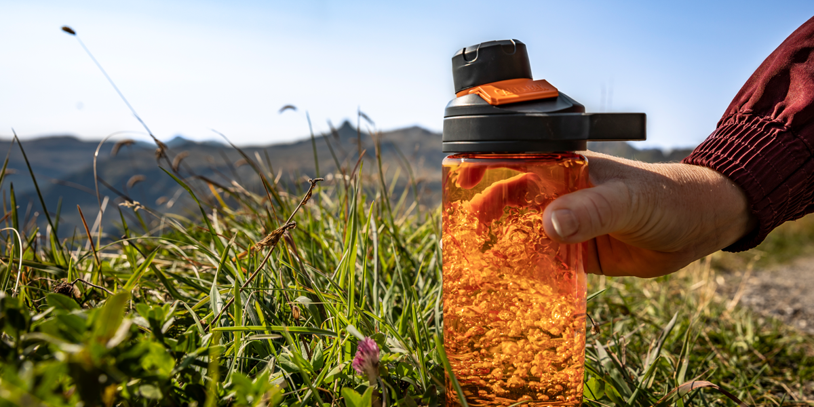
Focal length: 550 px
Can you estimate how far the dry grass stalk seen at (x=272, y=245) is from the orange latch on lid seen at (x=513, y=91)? ~157 millimetres
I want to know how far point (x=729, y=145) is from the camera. ~395 millimetres
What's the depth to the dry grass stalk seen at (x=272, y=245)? ~309 millimetres
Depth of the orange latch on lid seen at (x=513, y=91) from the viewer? ~286 millimetres
